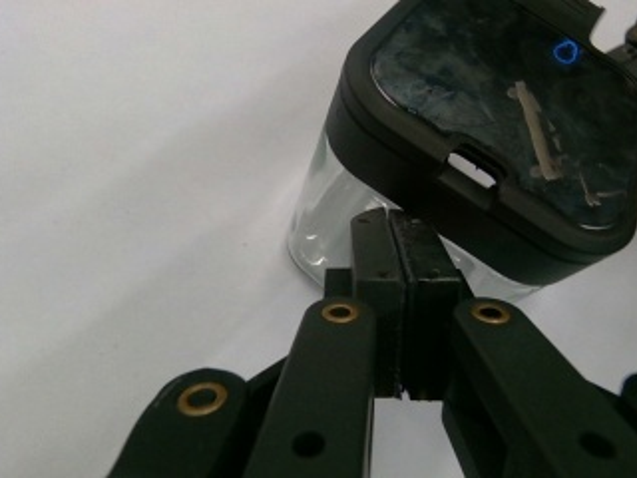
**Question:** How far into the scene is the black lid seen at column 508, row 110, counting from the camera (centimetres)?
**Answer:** 10.2 centimetres

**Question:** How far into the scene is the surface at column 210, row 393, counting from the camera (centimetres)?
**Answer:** 6.3 centimetres

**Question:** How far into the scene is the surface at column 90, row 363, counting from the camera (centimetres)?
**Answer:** 12.9 centimetres

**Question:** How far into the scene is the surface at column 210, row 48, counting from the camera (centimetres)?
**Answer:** 20.5 centimetres

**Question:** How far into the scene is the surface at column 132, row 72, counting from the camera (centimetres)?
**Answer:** 18.7 centimetres

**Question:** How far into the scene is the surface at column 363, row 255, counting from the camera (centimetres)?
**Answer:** 8.6 centimetres

